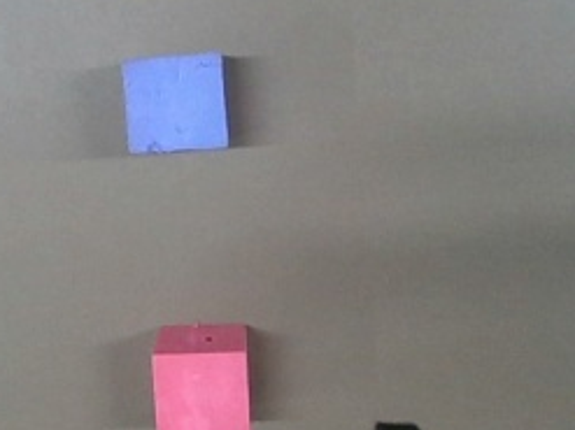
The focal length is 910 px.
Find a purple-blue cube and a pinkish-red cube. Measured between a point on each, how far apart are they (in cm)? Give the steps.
Purple-blue cube: at (175, 108), depth ≈ 56.0 cm
Pinkish-red cube: at (203, 387), depth ≈ 57.4 cm
Gap across the image ≈ 17.8 cm
Depth gap = 57.4 - 56.0 = 1.4 cm
Distance = sqrt(gap across the image^2 + depth gap^2) = sqrt(17.8^2 + 1.4^2) = 17.9 cm
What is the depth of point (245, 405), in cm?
57.3
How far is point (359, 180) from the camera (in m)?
0.614
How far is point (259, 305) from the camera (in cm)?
62.6
